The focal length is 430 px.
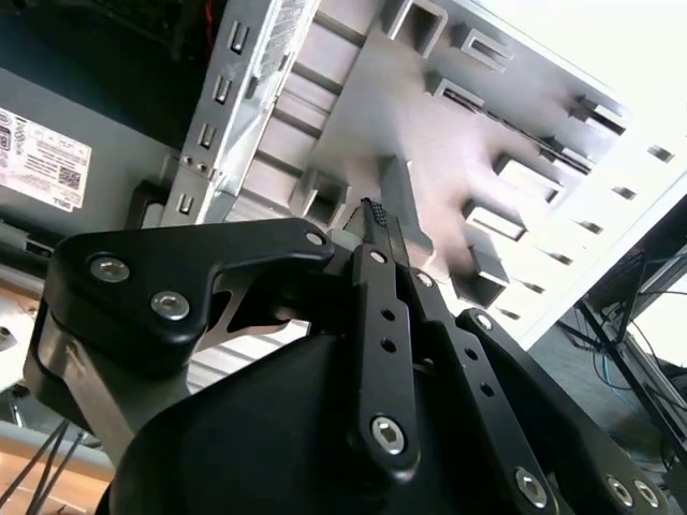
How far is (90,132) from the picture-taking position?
0.20 m

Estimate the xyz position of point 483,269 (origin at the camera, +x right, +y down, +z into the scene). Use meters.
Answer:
(0.123, 0.014, 0.370)

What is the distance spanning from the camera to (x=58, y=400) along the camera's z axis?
8.7cm

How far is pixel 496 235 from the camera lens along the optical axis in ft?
1.26

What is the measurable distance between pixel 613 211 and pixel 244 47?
358 millimetres

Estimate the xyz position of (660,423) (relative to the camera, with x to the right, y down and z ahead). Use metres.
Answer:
(0.719, 0.382, 0.949)

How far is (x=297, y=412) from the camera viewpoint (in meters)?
0.07

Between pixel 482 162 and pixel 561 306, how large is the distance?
19.3cm

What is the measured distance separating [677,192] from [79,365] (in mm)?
455

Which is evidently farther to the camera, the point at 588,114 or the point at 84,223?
the point at 588,114

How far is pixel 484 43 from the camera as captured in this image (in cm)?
28.7

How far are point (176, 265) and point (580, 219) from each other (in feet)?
1.29

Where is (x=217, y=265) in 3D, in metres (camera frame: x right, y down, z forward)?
(-0.027, 0.002, 0.091)

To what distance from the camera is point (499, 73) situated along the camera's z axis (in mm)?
318

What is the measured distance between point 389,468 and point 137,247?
62mm

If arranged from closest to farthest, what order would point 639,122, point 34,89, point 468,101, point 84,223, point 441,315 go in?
1. point 441,315
2. point 34,89
3. point 84,223
4. point 468,101
5. point 639,122

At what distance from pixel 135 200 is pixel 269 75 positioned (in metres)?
0.10

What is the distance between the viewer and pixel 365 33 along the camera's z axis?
12.35 inches

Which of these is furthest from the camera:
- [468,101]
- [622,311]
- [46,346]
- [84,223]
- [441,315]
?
[622,311]

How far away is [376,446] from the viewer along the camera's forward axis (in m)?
0.06

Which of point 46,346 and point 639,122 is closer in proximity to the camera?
point 46,346

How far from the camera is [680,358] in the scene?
1.37 m

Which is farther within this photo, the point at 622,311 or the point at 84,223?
the point at 622,311
